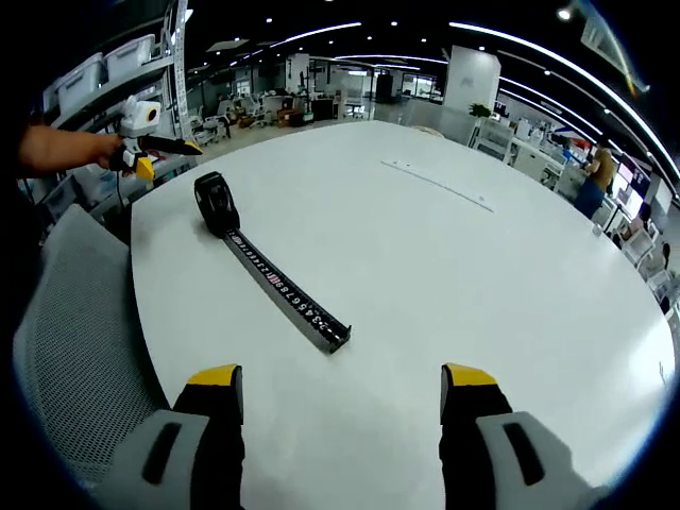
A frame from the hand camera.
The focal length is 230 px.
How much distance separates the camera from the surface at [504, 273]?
Roughly 10.5 in
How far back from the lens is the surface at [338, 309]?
Roughly 8.8 in
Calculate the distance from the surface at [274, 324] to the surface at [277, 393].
Roughly 2.8 in
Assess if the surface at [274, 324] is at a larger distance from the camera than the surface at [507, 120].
No
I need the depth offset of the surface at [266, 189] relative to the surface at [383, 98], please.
Roughly -170.9 in
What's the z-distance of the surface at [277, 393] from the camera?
Roughly 6.3 in
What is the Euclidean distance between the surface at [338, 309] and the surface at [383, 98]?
Roughly 252.0 in
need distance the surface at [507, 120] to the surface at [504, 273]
Roughly 227.7 in
